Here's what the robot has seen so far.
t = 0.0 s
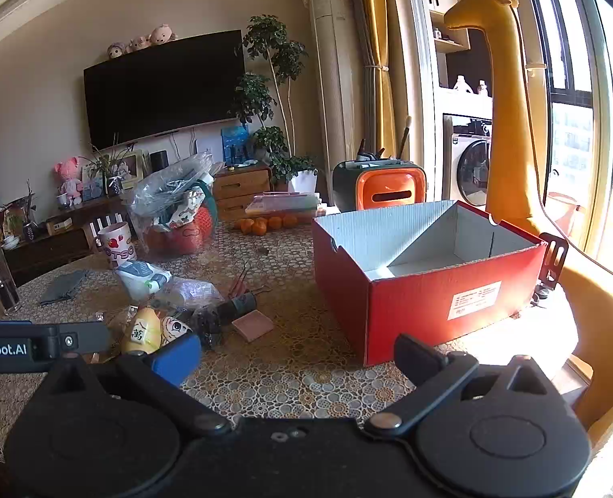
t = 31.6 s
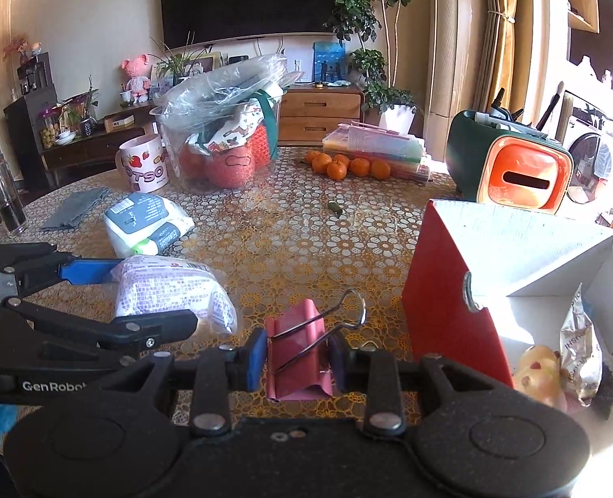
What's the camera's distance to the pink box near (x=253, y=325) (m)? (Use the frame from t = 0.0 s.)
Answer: 0.383 m
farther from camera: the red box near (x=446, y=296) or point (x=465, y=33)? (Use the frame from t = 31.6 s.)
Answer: point (x=465, y=33)
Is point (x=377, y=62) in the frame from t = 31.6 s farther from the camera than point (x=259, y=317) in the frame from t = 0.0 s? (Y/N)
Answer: Y
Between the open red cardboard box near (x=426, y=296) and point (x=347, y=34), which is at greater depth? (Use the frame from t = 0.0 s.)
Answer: point (x=347, y=34)
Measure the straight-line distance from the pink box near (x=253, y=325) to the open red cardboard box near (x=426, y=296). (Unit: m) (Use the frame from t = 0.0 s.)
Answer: 0.223 m
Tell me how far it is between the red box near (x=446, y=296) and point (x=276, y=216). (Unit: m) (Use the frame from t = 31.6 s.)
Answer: 0.277 m
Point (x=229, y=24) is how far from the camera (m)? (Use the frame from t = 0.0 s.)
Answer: 1.633 m
